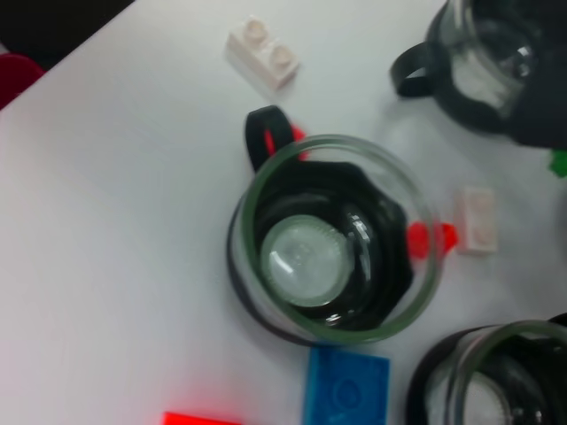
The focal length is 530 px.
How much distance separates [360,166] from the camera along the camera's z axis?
21.8cm

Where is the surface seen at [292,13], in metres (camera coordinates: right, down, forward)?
(0.002, -0.099, 0.264)

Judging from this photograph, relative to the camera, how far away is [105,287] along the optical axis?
207 mm

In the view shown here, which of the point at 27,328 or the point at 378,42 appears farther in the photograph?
the point at 378,42

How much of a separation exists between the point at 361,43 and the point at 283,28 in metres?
0.04

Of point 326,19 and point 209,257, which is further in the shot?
point 326,19

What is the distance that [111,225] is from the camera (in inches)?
8.40

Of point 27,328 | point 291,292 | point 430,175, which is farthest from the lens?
point 430,175

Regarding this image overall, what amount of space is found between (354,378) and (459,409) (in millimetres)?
46

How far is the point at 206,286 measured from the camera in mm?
217

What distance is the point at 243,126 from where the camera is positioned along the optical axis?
0.24m

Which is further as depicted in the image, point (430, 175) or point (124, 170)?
point (430, 175)

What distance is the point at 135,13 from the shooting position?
0.24 metres

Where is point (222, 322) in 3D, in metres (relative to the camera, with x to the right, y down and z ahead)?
(-0.026, 0.043, 0.215)

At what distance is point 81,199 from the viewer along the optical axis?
0.21 metres

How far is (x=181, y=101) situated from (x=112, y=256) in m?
0.07

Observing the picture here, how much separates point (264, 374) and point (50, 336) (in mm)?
81

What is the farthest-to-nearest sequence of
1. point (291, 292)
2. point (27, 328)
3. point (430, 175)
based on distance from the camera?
point (430, 175), point (291, 292), point (27, 328)

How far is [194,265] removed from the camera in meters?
0.22

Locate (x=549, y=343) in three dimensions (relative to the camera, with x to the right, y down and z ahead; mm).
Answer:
(103, 51, 214)

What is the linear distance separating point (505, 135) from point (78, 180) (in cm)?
20.7

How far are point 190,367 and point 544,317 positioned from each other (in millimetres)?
166

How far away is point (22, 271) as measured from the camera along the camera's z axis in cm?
20.0
